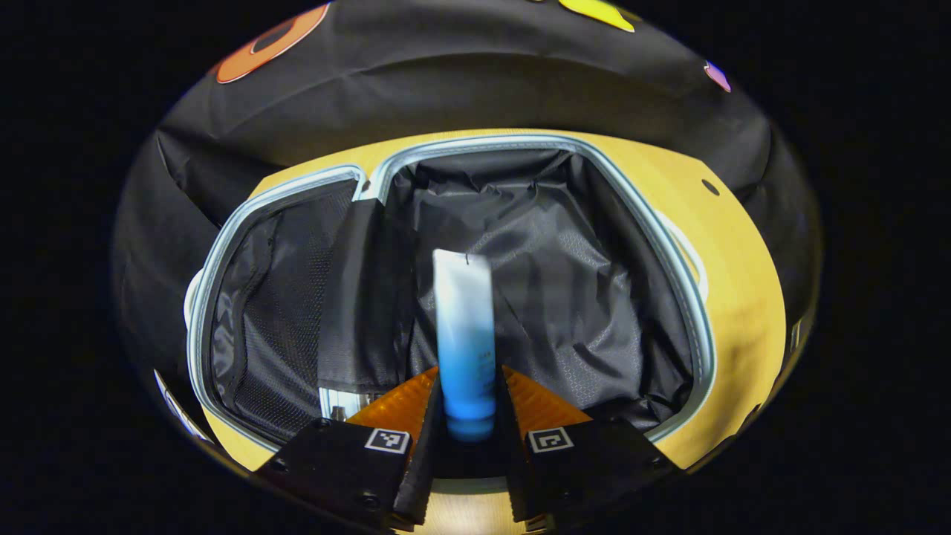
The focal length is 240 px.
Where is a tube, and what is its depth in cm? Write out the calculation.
Location: (464, 334)
Edge pixels: (437, 346), (494, 343)
Size in the image = √((494 - 437)² + (346 - 343)²) = 57 px
Actual size ≈ 2.9 cm
Distance = focal length × actual size / size in the image = 240 × 2.9 / 57 = 12.2 cm
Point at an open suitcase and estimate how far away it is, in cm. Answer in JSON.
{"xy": [669, 245], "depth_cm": 14.0}
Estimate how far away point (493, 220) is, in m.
0.237
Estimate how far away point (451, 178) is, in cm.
25.3
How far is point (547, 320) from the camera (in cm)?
19.0
